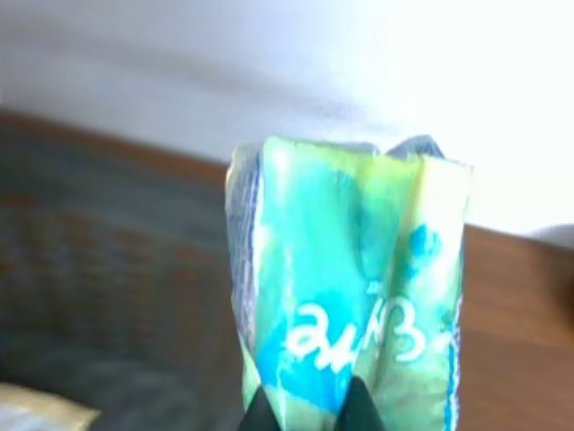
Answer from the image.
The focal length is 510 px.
- How far into the scene is point column 300, row 106, counting from the camera (m)? Leave out the unit.
= 0.560
- How far into the scene is point column 563, row 322, counting from the camera (m)? Leave out the unit.
= 0.602
- How far into the scene is point column 108, row 356, counting from the camera (m)? Leave out the unit.
= 0.459
- How far into the scene is point column 220, row 77, counting from the camera (m)? Leave out the unit.
= 0.548
- How far into the scene is point column 61, row 349, counting from the camera (m)? Leave out the unit.
= 0.459
- How far into the scene is point column 161, row 206, counting from the camera (m)? Leave out the unit.
= 0.601
- Let me know the depth of point column 521, row 258. Report lengths in m. Leave out the unit.
= 0.645
